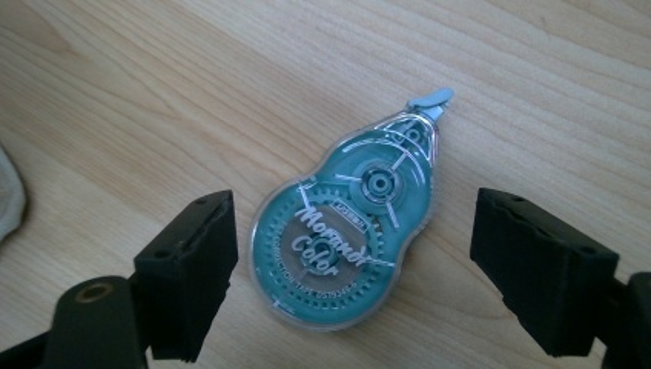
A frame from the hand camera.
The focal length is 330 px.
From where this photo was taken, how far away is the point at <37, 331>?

Estimated at 0.122 m.

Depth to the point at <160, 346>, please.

I'd say 0.066 m.

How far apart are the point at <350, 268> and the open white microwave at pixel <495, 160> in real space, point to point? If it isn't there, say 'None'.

None

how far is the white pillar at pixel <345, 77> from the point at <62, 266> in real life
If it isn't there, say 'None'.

None

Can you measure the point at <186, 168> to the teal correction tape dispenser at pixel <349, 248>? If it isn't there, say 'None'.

0.068 m

